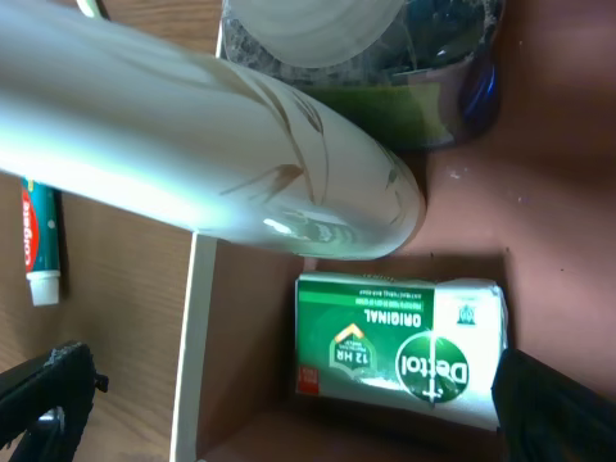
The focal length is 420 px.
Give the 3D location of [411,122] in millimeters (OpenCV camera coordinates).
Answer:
(36, -38, 146)

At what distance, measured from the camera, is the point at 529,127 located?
0.595ft

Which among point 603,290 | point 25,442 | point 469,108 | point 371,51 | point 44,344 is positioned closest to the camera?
point 25,442

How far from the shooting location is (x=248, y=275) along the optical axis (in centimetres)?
16.9

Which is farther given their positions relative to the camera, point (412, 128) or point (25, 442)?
point (412, 128)

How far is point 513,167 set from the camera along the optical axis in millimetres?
183

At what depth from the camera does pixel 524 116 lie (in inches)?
7.17

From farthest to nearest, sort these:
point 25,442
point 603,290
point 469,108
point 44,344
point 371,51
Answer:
point 44,344, point 603,290, point 469,108, point 371,51, point 25,442

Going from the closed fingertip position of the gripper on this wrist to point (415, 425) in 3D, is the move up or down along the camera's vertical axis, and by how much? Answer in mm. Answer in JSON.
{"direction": "down", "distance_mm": 56}

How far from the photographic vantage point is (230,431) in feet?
0.550

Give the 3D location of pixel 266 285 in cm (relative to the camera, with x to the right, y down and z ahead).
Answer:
(-1.9, 2.4, 18.4)

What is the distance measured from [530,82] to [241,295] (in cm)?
15.2

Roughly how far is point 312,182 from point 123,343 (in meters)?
0.235

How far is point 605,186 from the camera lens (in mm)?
170

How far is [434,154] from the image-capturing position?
19.7 cm

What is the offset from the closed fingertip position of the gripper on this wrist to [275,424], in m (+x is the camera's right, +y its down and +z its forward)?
(-0.010, 0.052, 0.091)

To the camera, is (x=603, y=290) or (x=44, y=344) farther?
(x=44, y=344)

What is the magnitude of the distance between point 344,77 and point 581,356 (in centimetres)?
14.9

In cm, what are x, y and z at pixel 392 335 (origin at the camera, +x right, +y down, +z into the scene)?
(3.4, 4.3, 17.1)

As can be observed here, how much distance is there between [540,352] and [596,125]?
0.095m

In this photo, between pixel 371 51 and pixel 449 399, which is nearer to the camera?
pixel 371 51

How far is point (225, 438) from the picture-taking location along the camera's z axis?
0.165 meters

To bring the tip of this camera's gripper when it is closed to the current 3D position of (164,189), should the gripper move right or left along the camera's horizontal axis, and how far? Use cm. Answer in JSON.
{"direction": "left", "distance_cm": 2.1}

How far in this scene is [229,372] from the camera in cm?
16.3

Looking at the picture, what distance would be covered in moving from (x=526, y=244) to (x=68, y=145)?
0.578 ft

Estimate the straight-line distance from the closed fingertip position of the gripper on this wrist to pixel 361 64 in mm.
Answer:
78

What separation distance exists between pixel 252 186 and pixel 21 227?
1.058 ft
